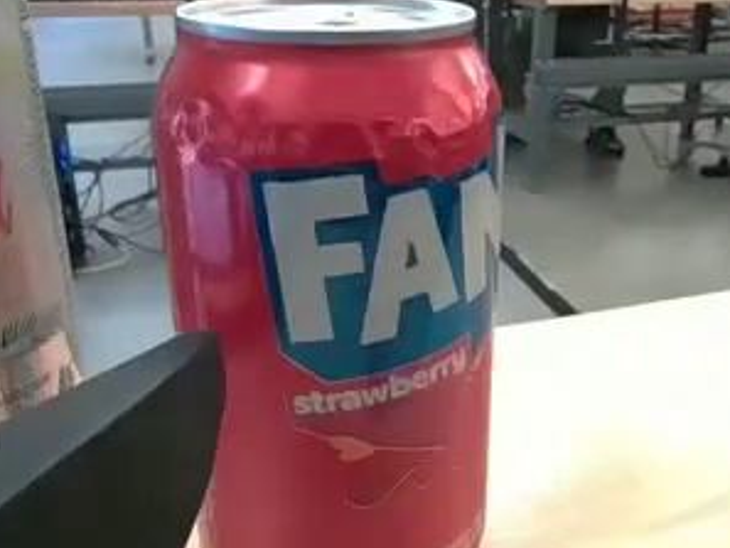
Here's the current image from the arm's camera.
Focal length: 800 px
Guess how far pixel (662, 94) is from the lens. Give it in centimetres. About 394.2 cm
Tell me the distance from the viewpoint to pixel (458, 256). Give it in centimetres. About 14.4 cm
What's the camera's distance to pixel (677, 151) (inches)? About 152.2 in
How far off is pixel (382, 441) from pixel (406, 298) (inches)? About 1.1 in
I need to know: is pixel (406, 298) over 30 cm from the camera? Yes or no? No
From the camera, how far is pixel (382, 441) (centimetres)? About 15.1 cm
